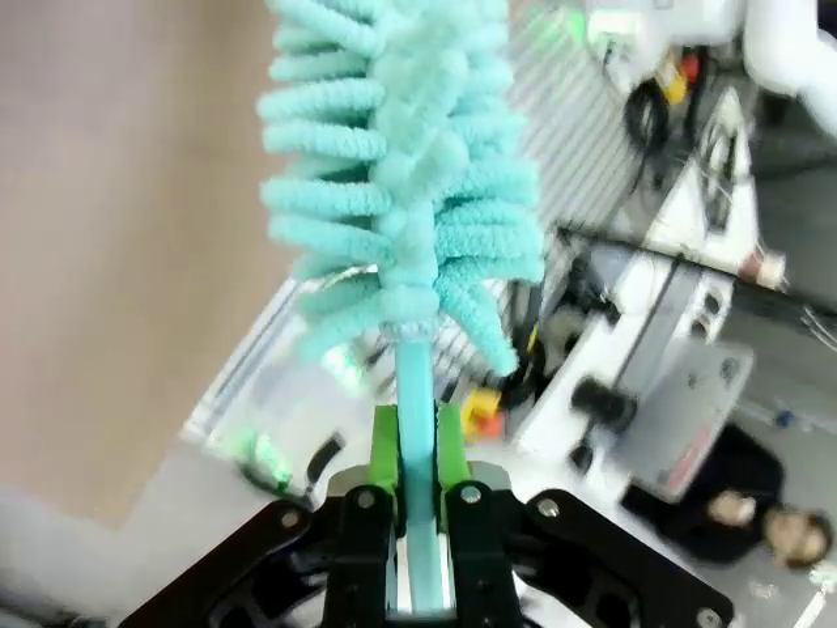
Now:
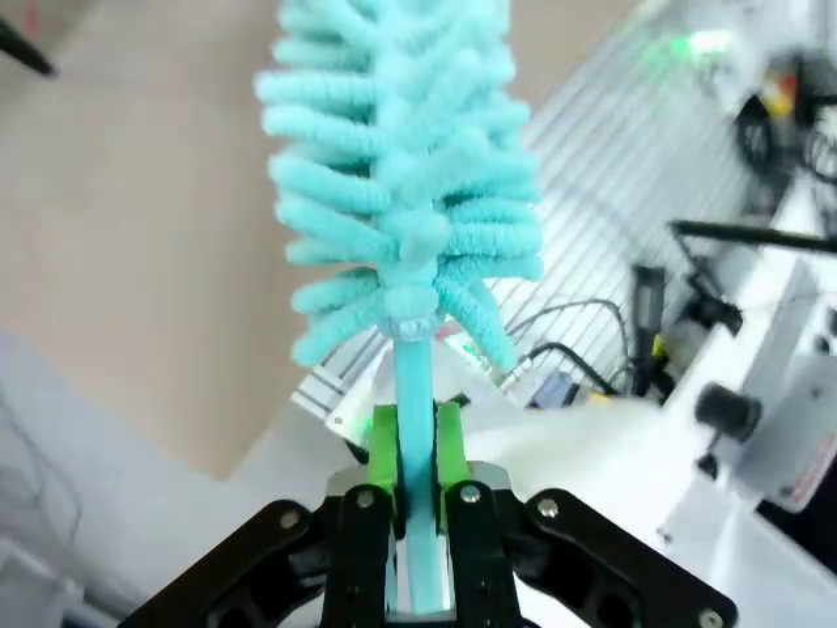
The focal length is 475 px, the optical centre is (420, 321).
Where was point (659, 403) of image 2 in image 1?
[534, 396]
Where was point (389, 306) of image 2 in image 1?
moved
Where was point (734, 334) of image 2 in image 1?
[611, 326]
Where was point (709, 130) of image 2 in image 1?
[600, 115]
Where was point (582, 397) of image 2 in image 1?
[460, 393]
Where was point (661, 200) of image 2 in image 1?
[544, 190]
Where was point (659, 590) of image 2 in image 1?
on the gripper
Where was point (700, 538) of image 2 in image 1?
hidden
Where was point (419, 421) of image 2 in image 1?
moved
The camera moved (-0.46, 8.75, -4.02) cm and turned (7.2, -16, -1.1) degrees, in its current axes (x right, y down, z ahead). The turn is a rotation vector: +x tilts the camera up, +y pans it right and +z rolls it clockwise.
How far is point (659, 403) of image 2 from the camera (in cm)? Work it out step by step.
Match in image 1: (534, 396)
Lens distortion: too large to triangulate
Depth by eye ≈ 74.3 cm
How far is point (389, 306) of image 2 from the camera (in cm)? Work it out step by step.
Match in image 1: it moved, so can't triangulate
Depth by eye ≈ 10.4 cm
